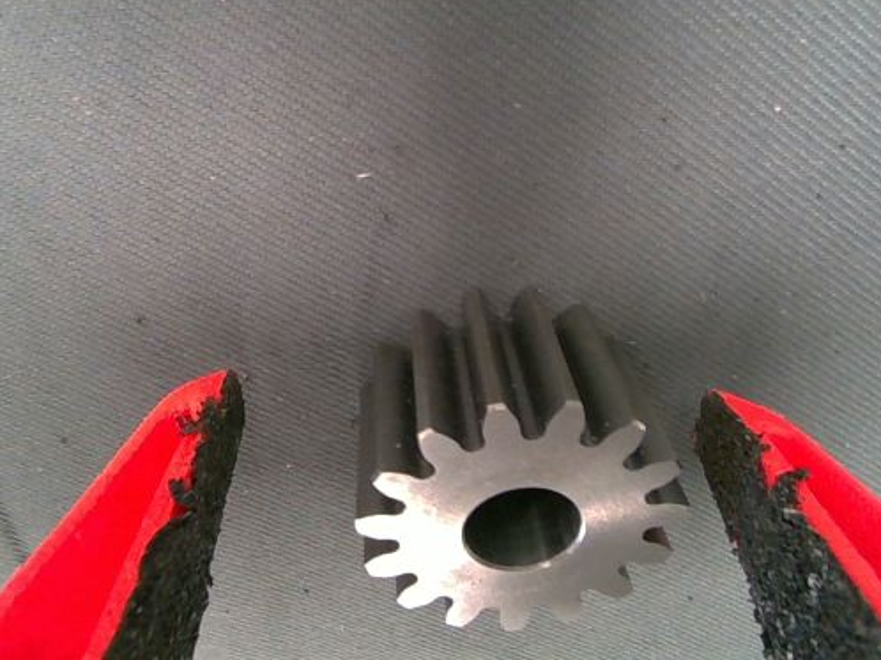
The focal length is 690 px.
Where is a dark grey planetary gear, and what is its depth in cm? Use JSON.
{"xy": [520, 469], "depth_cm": 8.0}
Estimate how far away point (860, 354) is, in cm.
10.8
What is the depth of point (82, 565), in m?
0.06
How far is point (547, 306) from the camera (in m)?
0.10
